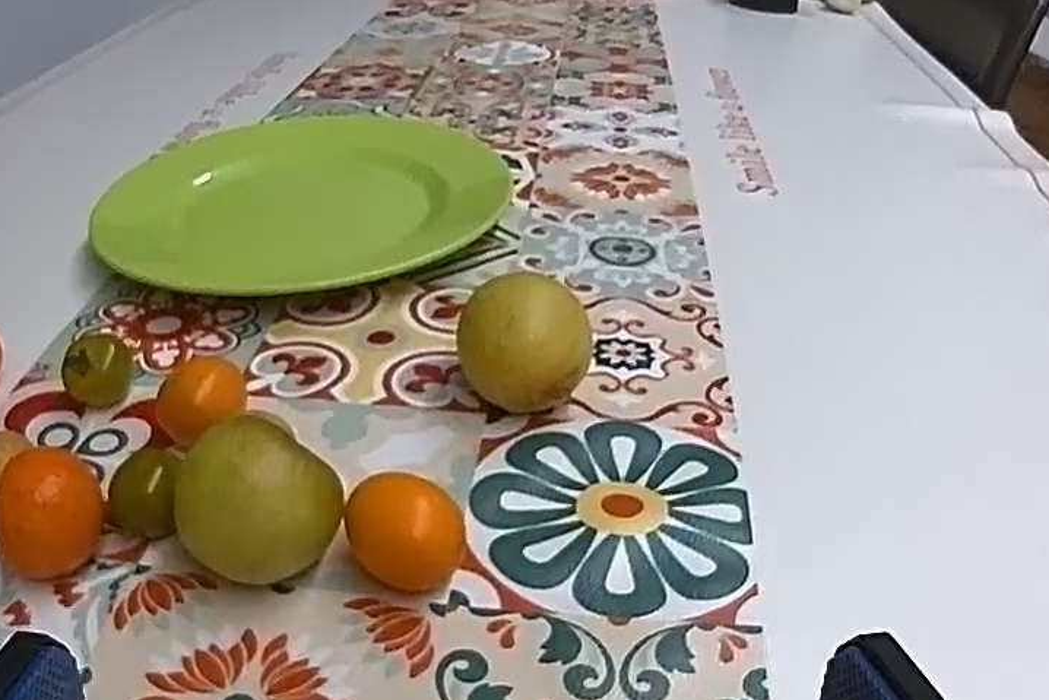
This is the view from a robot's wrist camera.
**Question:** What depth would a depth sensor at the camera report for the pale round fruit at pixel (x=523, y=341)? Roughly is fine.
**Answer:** 30 centimetres

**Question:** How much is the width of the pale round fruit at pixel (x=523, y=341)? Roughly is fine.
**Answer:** 5 centimetres

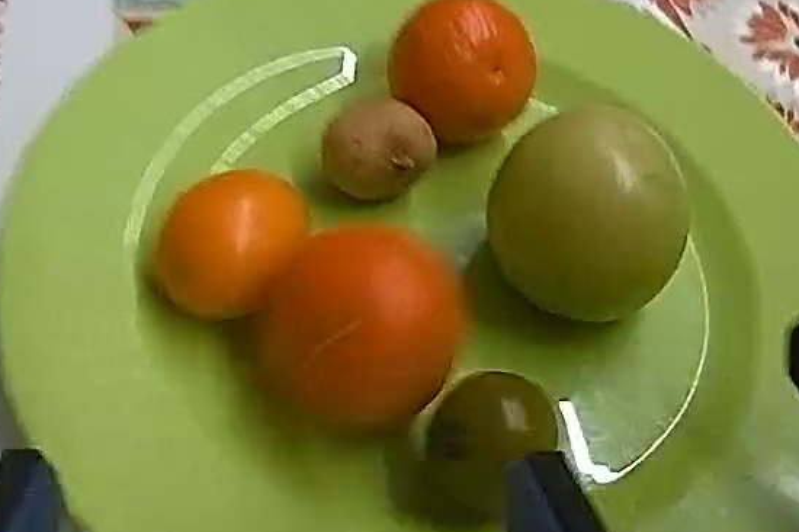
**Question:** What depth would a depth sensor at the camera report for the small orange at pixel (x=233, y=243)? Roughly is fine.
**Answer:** 19 centimetres

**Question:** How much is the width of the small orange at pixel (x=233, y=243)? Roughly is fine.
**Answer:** 4 centimetres

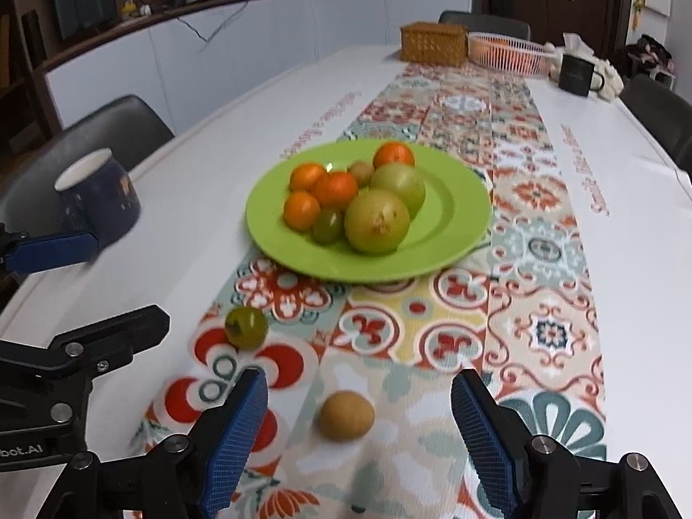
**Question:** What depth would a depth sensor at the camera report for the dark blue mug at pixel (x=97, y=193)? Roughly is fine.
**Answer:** 27 centimetres

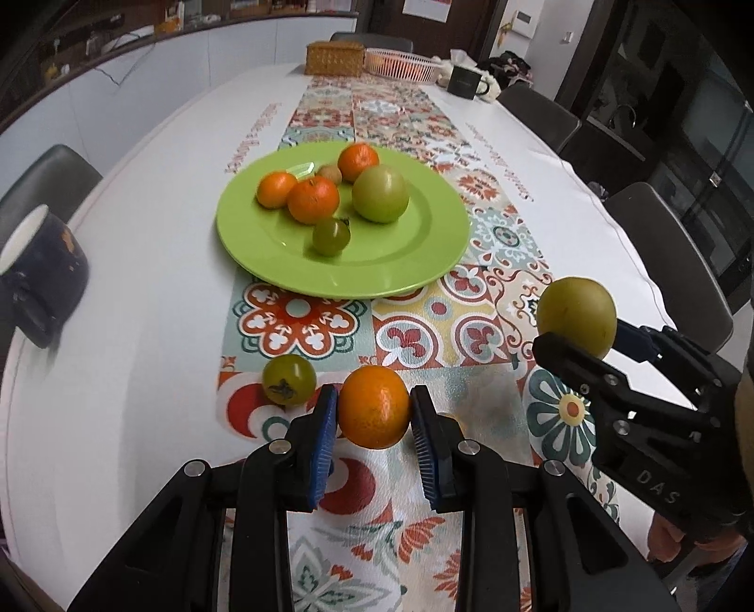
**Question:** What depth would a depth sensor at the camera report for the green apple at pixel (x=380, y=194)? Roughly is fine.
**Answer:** 21 centimetres

